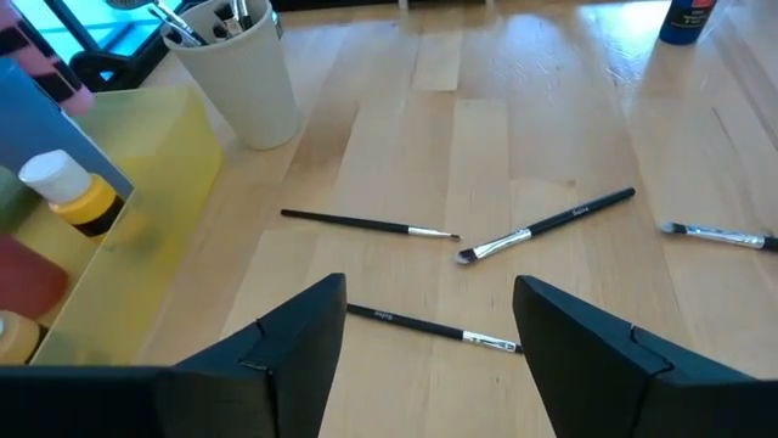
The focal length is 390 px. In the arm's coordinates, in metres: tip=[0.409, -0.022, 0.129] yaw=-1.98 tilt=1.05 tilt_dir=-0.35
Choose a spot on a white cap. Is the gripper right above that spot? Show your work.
White cap: at (52, 174)
Spot straight below the gripper: (441, 417)
Offset right in the image ≈ -0.212 m
Offset up in the image ≈ 0.111 m
Image right, in the arm's axes = (cos(yaw), sin(yaw)) = (cos(-1.98), sin(-1.98)) = (-0.398, -0.917)
Image up, in the arm's axes = (-sin(yaw), cos(yaw)) = (0.917, -0.398)
Move = offset right · image right + offset up · image up = -0.212 · (-0.398, -0.917) + 0.111 · (0.917, -0.398) = (0.186, 0.150) m
New position = tip + move = (0.409, -0.022) + (0.186, 0.150) = (0.595, 0.128) m
Distance to move = √(0.186² + 0.150²) = 0.239 m
Lined up (within 0.02 m)? 0.239 ≥ 0.02, so no
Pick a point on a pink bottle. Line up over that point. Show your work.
Pink bottle: at (26, 46)
Spot straight below the gripper: (441, 417)
Offset right in the image ≈ -0.248 m
Offset up in the image ≈ 0.194 m
Image right, in the arm's axes = (cos(yaw), sin(yaw)) = (cos(-1.98), sin(-1.98)) = (-0.398, -0.917)
Image up, in the arm's axes = (-sin(yaw), cos(yaw)) = (0.917, -0.398)
Move = offset right · image right + offset up · image up = -0.248 · (-0.398, -0.917) + 0.194 · (0.917, -0.398) = (0.277, 0.150) m
New position = tip + move = (0.409, -0.022) + (0.277, 0.150) = (0.686, 0.128) m
Distance to move = √(0.277² + 0.150²) = 0.315 m
Lined up to begin with (within 0.02 m)? 0.315 ≥ 0.02, so no
